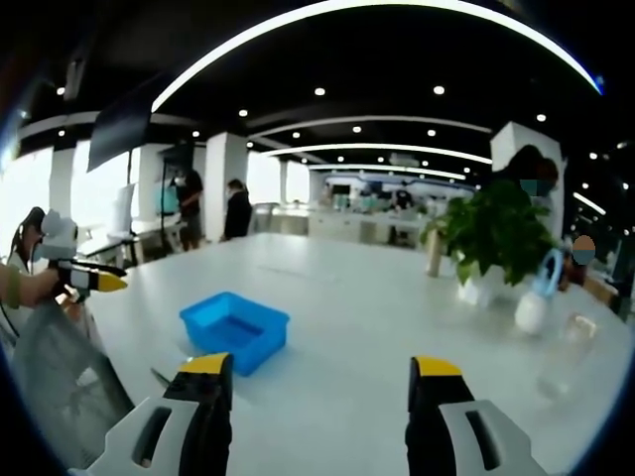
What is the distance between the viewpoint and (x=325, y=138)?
4.408 meters

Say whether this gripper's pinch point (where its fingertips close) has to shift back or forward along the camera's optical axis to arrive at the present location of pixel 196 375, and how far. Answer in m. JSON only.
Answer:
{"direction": "back", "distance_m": 0.023}

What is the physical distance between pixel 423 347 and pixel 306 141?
521.5 centimetres

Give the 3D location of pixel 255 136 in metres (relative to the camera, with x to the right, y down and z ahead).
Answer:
(-1.375, -2.517, 3.833)

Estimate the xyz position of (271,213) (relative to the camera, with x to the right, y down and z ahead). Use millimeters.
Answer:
(-517, -432, 2168)

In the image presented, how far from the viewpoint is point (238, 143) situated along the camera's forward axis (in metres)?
3.639

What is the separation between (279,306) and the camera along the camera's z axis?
468 mm

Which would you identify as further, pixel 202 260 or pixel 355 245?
pixel 355 245

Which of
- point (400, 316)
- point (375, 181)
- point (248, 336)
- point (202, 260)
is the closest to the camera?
point (248, 336)

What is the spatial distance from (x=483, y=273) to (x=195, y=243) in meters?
2.940

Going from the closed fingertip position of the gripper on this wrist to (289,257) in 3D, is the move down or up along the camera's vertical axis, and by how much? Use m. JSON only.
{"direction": "up", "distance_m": 0.049}

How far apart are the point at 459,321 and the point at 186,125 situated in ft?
14.554

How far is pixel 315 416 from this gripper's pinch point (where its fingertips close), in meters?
0.154

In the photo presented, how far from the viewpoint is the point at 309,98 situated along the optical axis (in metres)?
2.571

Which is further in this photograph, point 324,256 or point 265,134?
point 265,134

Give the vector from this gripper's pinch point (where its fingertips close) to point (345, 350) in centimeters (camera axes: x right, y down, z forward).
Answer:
(3.9, 10.1, 20.4)

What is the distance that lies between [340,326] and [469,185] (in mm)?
5511

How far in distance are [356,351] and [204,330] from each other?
24.9 cm

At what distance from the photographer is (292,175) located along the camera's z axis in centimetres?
497.1

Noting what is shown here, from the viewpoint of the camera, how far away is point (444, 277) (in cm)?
68.1

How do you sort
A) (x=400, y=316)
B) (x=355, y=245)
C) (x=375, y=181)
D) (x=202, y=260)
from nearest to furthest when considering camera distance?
(x=400, y=316) < (x=202, y=260) < (x=355, y=245) < (x=375, y=181)

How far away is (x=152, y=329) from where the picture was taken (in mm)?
306

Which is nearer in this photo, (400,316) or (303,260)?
(400,316)

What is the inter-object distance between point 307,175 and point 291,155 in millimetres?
669

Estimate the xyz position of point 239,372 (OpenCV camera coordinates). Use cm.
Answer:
(-11.6, 17.0, 25.4)

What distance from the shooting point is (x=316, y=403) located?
221mm

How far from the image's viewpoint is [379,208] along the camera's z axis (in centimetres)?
474.5
